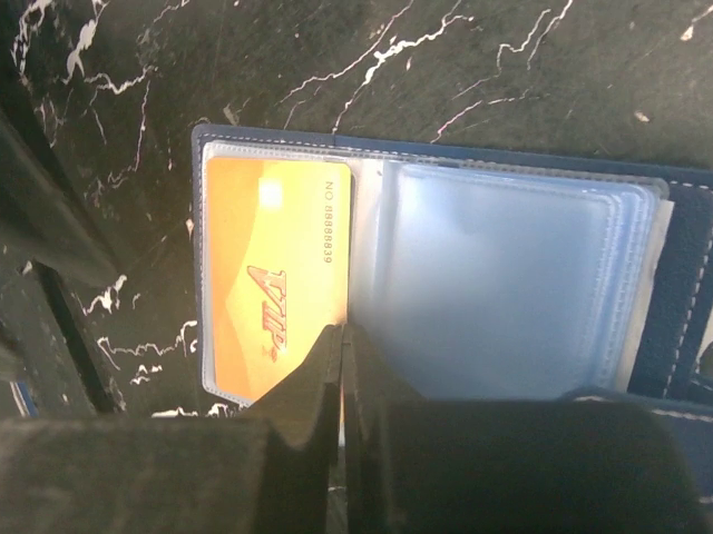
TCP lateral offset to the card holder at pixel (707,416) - 77mm right.
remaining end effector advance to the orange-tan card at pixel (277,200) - 30mm.
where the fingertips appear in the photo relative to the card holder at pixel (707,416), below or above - Above.
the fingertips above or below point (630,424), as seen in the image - Above.
